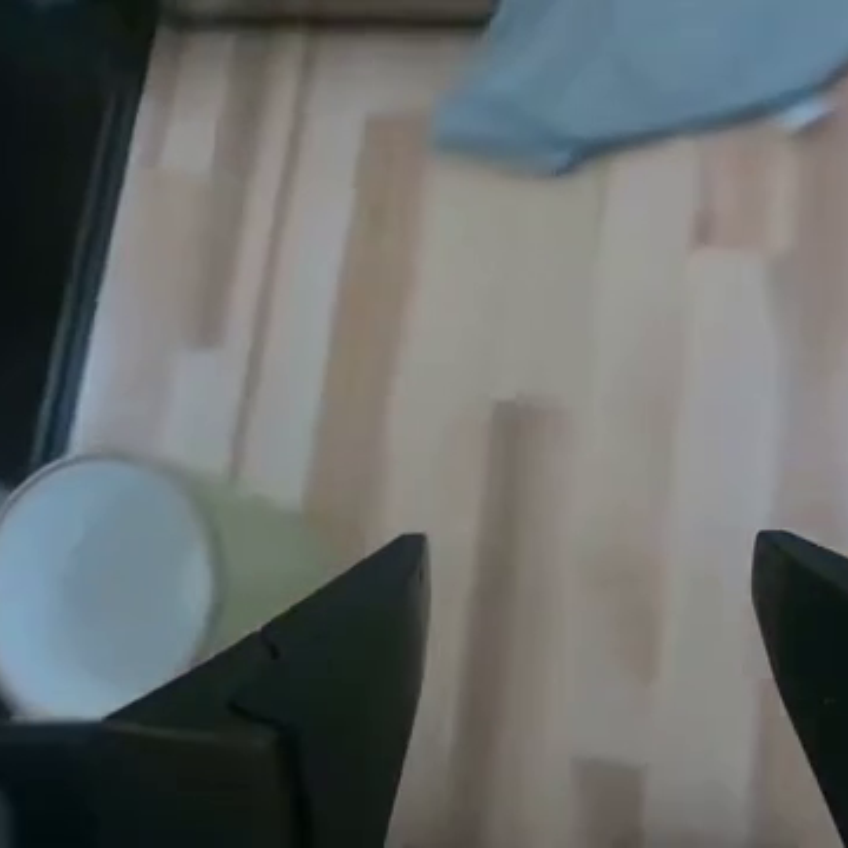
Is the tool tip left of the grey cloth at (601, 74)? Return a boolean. True
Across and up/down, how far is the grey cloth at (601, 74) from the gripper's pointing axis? 0.030 m to the right, 0.087 m up
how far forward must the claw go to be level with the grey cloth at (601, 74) Around 0.315 m
